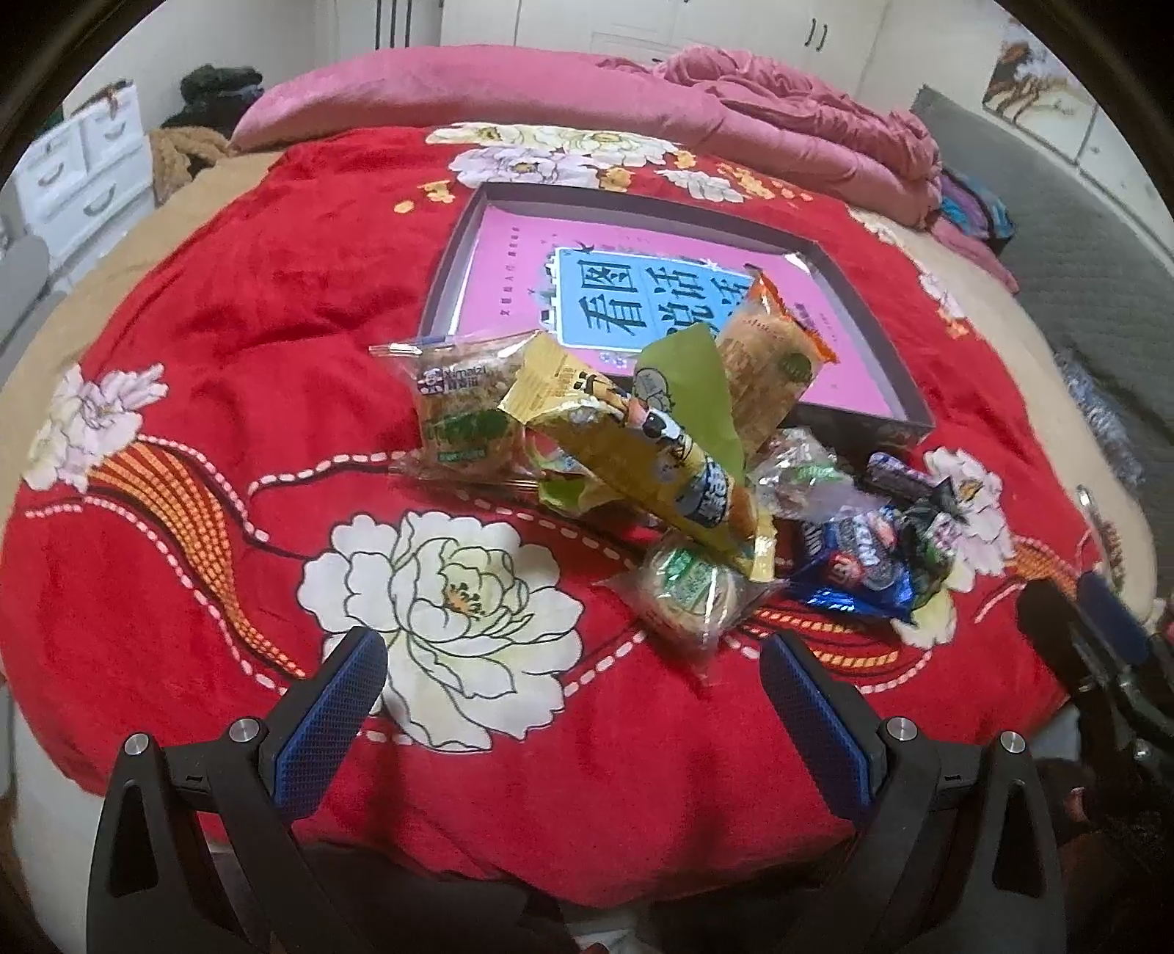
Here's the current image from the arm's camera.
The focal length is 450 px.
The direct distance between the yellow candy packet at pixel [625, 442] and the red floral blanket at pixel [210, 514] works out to 179 mm.
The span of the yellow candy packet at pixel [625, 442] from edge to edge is 30 mm.
